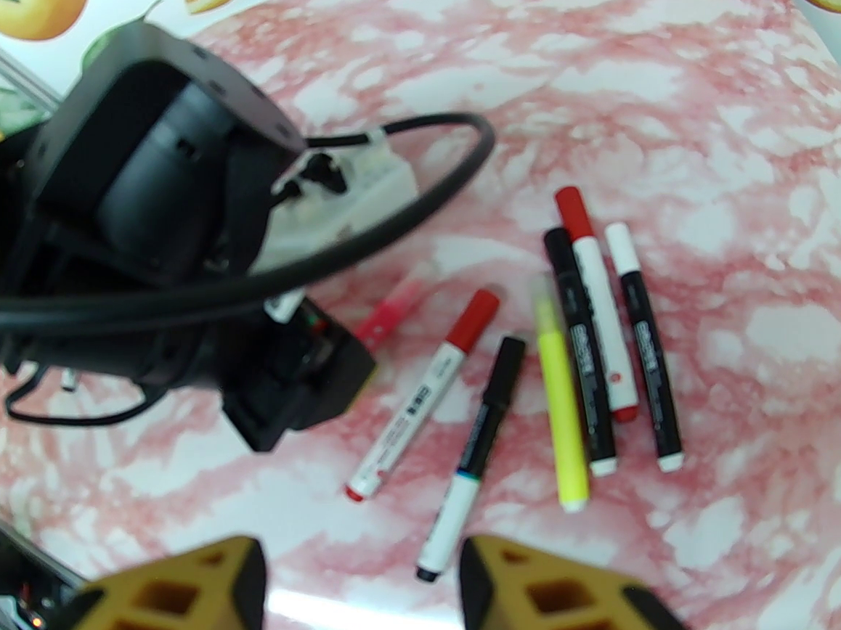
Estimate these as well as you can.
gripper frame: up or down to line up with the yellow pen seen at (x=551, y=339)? down
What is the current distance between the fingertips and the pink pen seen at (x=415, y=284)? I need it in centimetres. around 23.3 cm
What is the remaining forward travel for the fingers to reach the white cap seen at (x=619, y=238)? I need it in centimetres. around 18.7 cm
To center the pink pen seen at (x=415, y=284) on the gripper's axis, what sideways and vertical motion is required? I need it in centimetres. right by 3.1 cm, down by 3.5 cm
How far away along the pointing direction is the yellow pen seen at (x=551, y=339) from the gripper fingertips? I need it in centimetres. around 16.2 cm
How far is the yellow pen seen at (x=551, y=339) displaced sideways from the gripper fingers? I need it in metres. right by 0.100 m
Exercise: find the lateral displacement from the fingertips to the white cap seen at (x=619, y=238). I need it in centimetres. right by 14.7 cm
